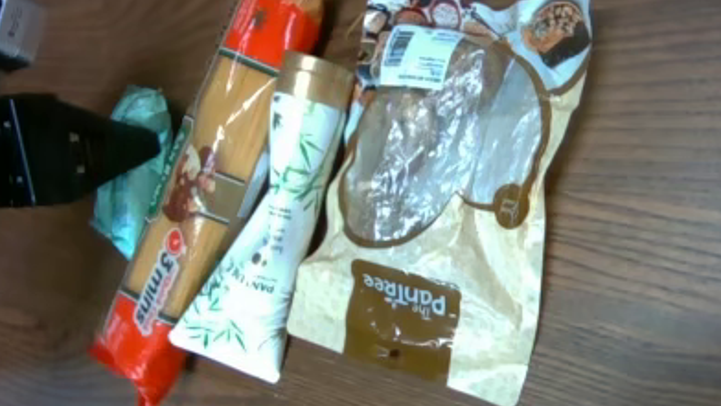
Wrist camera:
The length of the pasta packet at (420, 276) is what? 22.0 cm
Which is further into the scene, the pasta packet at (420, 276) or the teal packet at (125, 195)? the teal packet
